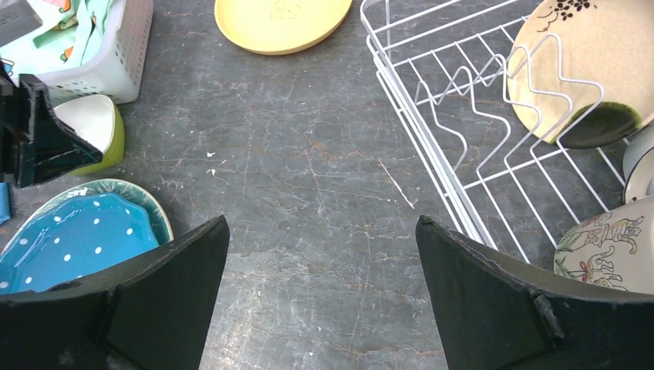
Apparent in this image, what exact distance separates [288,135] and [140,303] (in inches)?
13.64

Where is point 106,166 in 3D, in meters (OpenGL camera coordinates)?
(-0.280, 0.025, -0.423)

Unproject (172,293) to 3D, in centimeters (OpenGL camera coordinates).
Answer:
(-4.4, -3.1, -9.5)

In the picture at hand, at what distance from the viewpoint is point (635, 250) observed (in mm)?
204

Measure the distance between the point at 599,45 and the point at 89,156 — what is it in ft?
1.658

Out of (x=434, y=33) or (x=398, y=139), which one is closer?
(x=398, y=139)

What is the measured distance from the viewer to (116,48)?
0.392 m

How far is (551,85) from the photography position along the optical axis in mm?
343

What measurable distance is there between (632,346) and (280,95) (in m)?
0.425

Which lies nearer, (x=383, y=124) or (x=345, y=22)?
(x=383, y=124)

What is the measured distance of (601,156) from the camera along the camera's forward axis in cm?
35.0

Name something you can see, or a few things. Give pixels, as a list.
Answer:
- white wire dish rack (432,116)

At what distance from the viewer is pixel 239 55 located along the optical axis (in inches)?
18.59

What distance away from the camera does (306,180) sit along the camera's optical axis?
38.8 centimetres

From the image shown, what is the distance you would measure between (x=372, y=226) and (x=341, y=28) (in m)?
0.285

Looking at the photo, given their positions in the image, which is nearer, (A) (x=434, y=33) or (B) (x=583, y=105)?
(B) (x=583, y=105)

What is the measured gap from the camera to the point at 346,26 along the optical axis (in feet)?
1.519

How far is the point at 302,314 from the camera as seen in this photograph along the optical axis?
33.7cm
